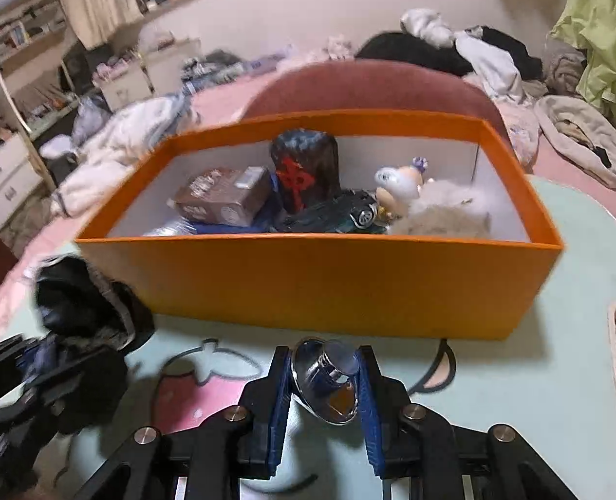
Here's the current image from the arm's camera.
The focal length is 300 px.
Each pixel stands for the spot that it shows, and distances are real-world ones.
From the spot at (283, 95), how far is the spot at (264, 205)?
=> 18.5 cm
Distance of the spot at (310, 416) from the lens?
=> 11.8 cm
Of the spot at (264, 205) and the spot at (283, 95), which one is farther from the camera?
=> the spot at (283, 95)
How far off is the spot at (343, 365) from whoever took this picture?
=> 9.9 cm
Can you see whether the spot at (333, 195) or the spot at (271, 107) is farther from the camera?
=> the spot at (271, 107)
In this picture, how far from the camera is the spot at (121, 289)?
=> 10.5 cm
